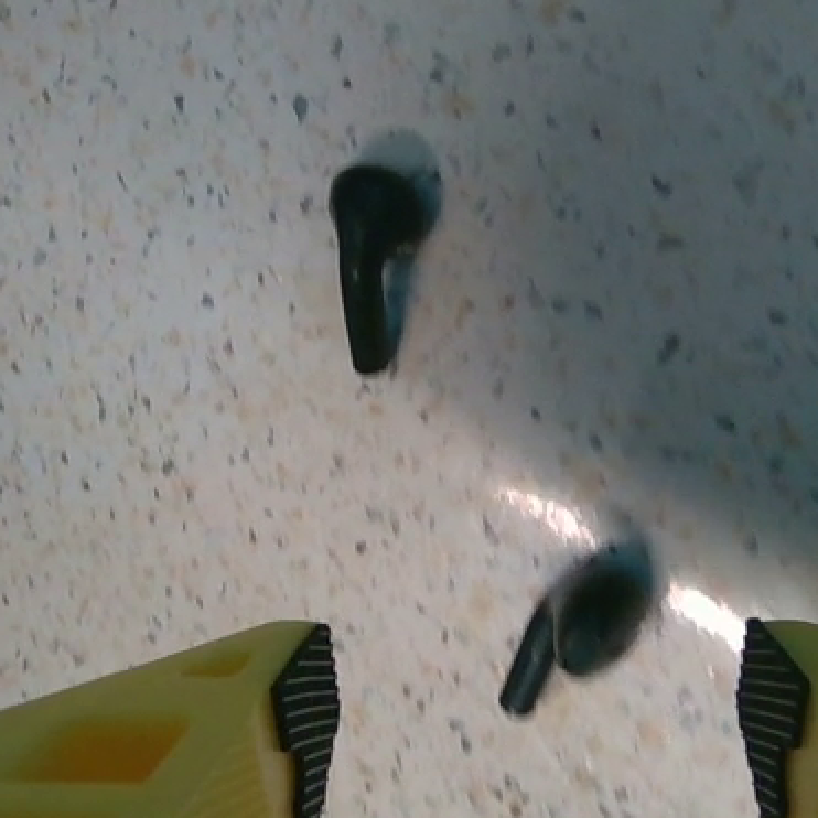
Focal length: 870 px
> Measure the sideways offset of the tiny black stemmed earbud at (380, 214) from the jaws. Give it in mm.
left: 23 mm
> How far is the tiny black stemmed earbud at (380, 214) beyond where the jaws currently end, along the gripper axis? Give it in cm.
5.4 cm
